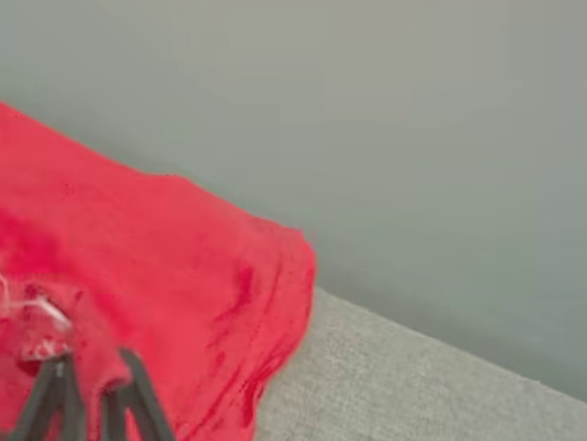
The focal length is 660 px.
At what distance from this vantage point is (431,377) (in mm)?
267

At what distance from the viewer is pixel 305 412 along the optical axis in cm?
23.2

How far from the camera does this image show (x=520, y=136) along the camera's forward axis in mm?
433

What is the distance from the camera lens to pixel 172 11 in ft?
1.432

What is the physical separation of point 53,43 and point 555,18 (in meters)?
0.304

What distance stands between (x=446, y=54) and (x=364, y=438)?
0.252 metres

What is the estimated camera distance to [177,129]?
49.3 centimetres

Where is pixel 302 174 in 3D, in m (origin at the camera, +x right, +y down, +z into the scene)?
(0.005, -0.031, 0.487)

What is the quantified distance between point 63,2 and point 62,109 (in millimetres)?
86

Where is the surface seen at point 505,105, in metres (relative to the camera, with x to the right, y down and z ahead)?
(0.110, -0.061, 0.428)

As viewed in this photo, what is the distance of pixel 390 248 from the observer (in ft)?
1.603

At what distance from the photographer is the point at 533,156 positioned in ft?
1.426

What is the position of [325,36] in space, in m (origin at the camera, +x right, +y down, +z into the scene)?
(0.016, -0.106, 0.426)

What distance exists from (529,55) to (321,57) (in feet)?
0.347

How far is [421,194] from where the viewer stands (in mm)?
472

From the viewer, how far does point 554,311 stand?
45.5 cm
